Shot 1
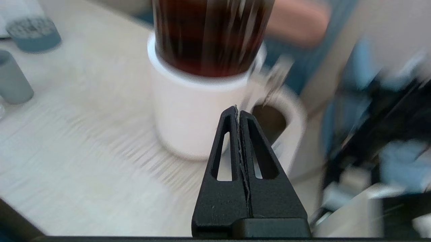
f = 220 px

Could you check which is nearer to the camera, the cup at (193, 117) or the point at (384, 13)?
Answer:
cup at (193, 117)
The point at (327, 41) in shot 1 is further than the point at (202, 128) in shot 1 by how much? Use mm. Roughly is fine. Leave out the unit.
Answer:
714
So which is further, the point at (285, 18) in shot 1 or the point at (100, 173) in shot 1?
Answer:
point at (285, 18) in shot 1
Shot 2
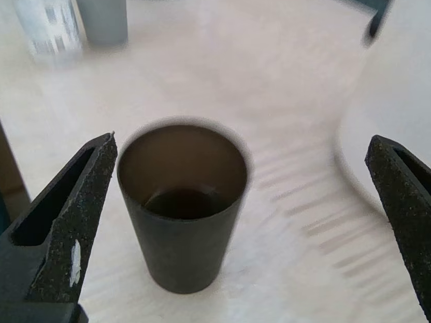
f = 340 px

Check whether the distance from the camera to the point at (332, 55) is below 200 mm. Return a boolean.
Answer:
False
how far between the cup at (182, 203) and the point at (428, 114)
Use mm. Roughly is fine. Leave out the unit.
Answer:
192
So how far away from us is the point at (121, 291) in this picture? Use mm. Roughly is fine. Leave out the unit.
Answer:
258
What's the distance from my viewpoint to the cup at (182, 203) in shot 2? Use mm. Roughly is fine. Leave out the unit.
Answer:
245
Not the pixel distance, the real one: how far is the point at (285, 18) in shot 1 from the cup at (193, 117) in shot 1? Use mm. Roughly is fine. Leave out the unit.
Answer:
955
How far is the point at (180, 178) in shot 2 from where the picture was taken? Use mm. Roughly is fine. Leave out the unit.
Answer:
246
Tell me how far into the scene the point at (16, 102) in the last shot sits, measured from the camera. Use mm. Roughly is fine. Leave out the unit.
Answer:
406
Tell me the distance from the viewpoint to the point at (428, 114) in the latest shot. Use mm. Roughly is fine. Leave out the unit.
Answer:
249
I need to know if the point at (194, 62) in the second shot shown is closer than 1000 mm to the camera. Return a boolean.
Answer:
True
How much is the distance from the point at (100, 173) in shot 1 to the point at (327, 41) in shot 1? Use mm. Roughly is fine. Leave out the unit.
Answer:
1191
